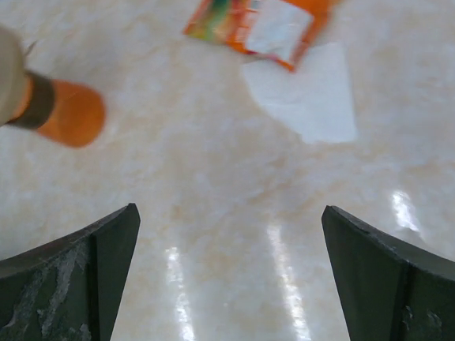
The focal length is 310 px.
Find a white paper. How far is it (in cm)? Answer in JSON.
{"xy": [311, 99], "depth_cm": 34.0}
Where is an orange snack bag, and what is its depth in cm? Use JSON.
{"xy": [268, 17], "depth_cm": 33.4}
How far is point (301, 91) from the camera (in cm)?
34.4
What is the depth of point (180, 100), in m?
0.394
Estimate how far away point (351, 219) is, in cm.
12.3
